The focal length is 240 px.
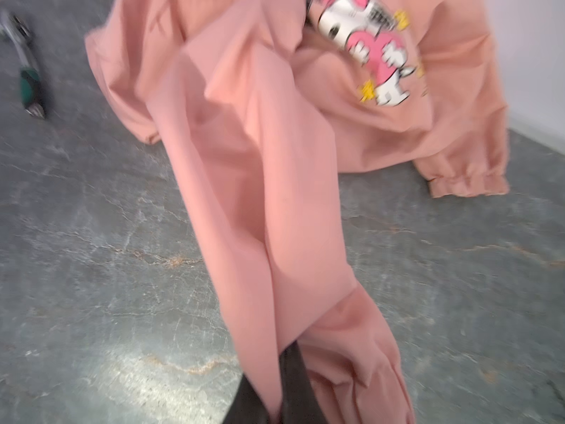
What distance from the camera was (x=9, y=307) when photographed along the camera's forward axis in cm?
25.5

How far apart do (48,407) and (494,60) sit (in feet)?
2.091

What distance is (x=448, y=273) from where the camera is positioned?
305 mm

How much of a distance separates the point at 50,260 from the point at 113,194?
0.319 feet

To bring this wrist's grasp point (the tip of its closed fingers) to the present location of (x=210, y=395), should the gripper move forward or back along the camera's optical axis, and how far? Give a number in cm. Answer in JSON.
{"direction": "forward", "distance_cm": 16.2}

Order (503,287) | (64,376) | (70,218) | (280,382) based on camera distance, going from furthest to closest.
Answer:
(503,287)
(70,218)
(64,376)
(280,382)

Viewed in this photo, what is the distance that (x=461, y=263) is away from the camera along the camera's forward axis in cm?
30.8

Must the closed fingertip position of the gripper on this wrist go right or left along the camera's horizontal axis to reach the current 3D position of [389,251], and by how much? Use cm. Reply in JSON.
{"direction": "right", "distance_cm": 13.7}

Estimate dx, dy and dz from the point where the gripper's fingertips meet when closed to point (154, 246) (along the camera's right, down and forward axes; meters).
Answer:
(-0.149, -0.009, 0.184)

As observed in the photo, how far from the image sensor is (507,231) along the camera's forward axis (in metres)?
0.322

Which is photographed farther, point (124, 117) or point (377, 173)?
point (377, 173)

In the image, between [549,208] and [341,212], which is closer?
[341,212]

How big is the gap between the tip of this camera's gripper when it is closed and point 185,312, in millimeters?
212

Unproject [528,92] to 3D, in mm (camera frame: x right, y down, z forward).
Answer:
(338, -154, 339)

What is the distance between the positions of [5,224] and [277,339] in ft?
1.253

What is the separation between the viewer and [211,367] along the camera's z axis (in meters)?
0.262

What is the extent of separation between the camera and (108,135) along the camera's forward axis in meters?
0.299

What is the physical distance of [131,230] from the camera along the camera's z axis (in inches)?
11.04

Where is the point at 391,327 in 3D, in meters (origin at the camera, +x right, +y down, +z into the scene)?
(0.126, 0.125, 0.287)

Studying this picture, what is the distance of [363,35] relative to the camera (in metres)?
0.244

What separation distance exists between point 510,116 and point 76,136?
1.992 ft

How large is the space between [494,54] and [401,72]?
6.29 inches

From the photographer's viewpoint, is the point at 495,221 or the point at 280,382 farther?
the point at 495,221

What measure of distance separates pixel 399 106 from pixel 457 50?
0.126m

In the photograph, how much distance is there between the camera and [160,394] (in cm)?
25.3

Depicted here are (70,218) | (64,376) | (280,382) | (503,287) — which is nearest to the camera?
(280,382)

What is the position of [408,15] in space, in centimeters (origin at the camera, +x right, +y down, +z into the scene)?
(14.5, -21.3, 27.7)
